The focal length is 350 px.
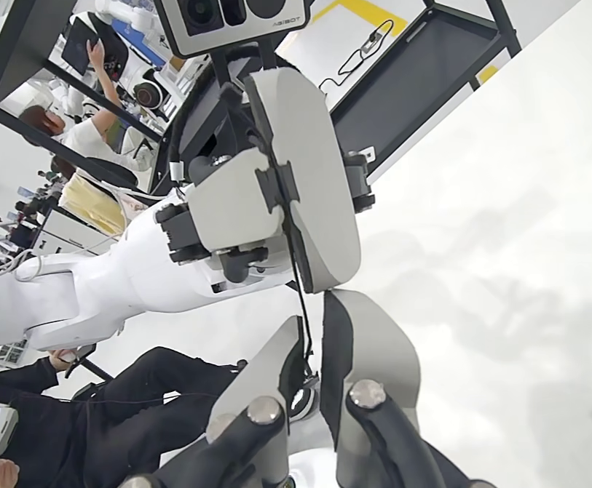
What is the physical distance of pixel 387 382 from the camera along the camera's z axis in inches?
3.23

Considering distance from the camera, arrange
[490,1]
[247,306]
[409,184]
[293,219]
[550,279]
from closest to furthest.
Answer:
[293,219], [550,279], [409,184], [490,1], [247,306]

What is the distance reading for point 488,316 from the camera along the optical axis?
29.1cm

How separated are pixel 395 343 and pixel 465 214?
313 millimetres

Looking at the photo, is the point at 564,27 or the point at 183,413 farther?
the point at 183,413

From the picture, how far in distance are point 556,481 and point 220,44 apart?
13.13 inches

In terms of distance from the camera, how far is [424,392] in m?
0.300

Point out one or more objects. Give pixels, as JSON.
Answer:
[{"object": "thin black zip tie", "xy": [302, 308]}]

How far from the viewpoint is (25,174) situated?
3518 mm

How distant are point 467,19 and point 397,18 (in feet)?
3.865

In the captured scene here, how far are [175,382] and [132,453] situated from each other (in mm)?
214

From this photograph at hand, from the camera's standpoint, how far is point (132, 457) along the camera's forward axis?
0.902 meters

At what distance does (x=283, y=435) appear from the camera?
0.074m

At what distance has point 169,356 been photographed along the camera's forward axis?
3.532 ft

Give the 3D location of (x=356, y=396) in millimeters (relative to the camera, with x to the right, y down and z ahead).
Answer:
(13, 35, 76)

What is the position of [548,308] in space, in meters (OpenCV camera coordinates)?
(0.200, 0.052, 0.259)

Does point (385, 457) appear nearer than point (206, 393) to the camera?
Yes

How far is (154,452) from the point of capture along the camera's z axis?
0.918 m
